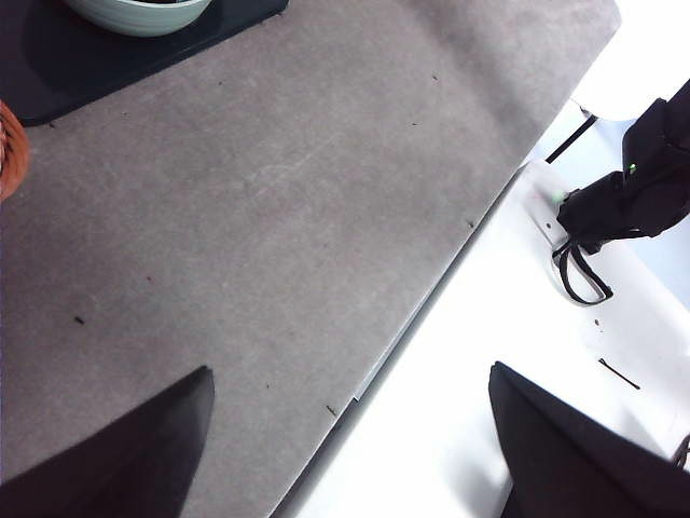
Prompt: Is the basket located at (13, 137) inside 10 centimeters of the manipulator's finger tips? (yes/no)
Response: No

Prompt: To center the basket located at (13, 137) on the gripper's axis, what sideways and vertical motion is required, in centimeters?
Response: Go 15.7 centimeters left and 4.5 centimeters up.

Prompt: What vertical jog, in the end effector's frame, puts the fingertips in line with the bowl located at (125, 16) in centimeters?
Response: 10.5 centimeters up.

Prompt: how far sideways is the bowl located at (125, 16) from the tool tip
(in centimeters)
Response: It's 13.9 centimeters left.

